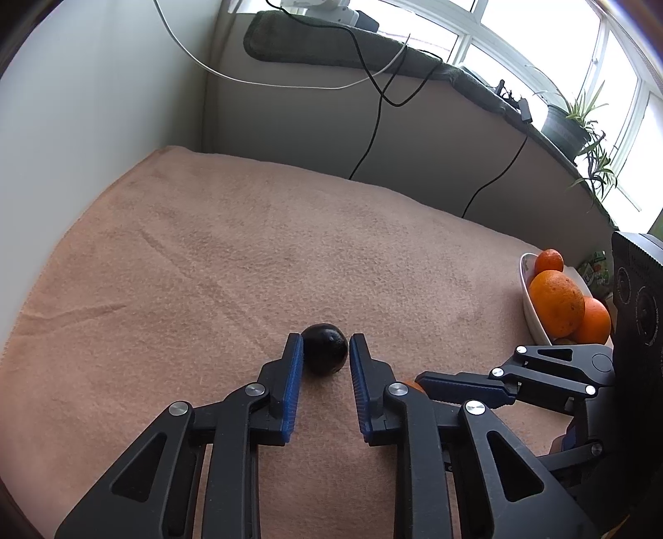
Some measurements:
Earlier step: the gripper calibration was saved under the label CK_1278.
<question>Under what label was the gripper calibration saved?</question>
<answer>The gripper calibration was saved under the label CK_1278.</answer>
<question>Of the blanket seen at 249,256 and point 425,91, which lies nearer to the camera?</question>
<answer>The blanket seen at 249,256</answer>
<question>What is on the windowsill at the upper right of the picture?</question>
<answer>A potted green plant</answer>
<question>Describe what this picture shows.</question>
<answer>A black gripper has its two jaws around a small, dark, shiny round object above a surface covered in pinkish-brown cloth, with a bowl of orange fruit on the right and windows behind.</answer>
